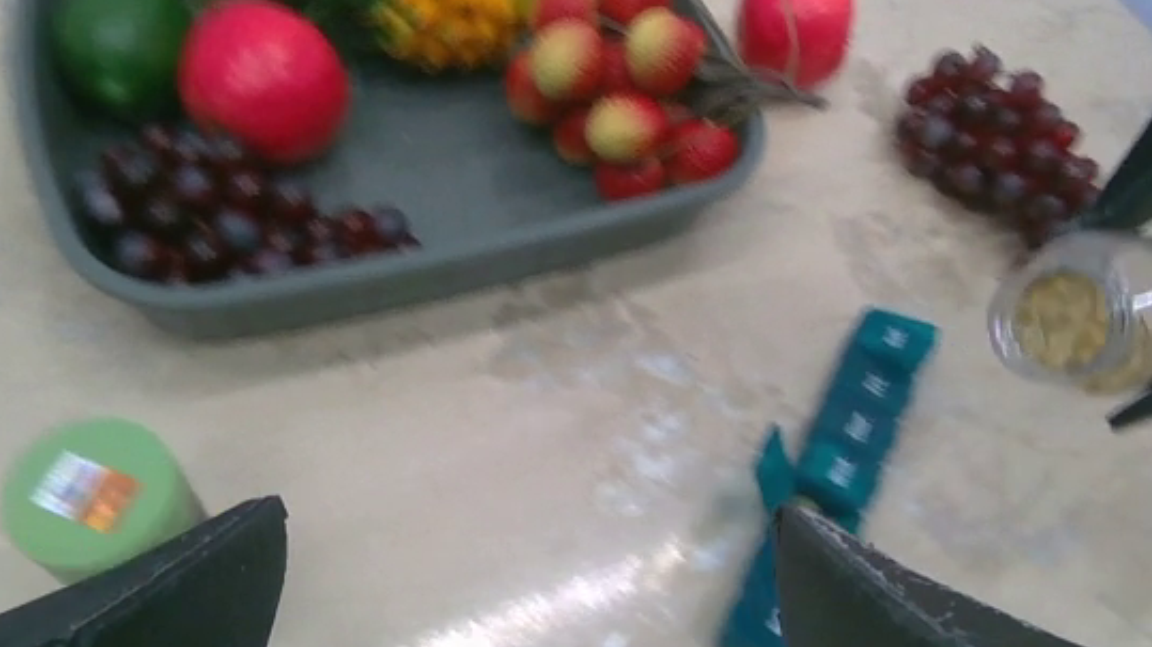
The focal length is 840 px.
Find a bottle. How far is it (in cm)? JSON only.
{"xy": [1106, 310], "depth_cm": 22.9}
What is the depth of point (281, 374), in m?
0.395
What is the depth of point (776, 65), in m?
0.510
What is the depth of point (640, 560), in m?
0.382
